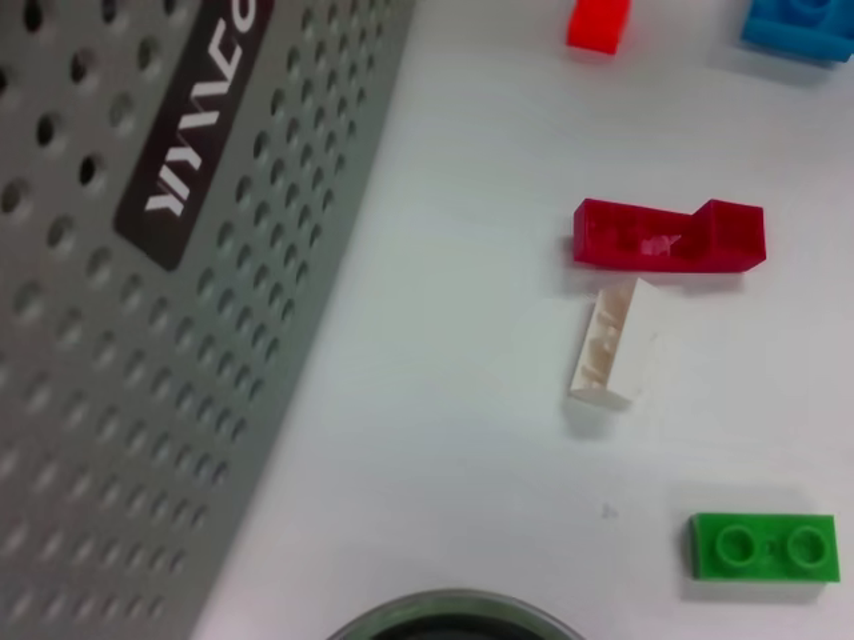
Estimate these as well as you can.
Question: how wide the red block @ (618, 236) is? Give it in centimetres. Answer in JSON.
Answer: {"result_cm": 1.6}

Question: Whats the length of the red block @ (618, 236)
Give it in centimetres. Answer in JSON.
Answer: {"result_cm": 4.9}

